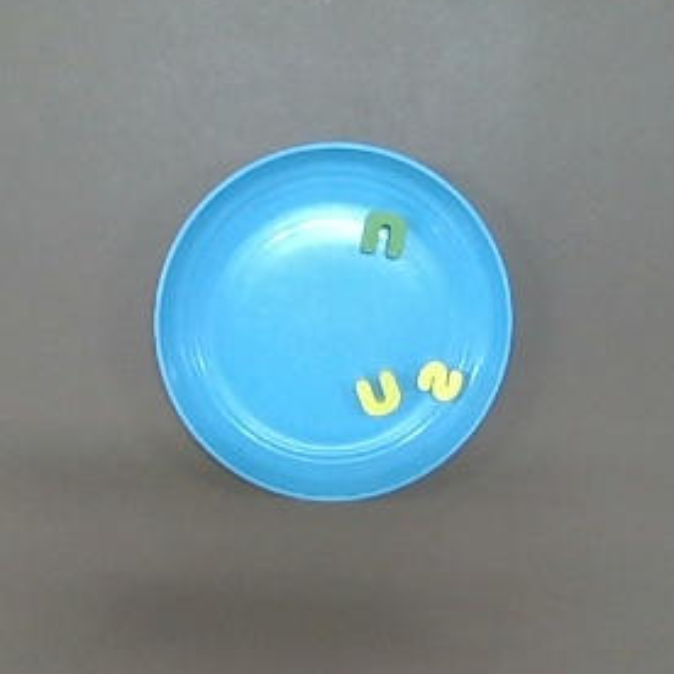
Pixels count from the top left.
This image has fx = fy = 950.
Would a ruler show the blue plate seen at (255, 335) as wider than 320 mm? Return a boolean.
false
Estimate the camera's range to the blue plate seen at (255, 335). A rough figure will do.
541 mm
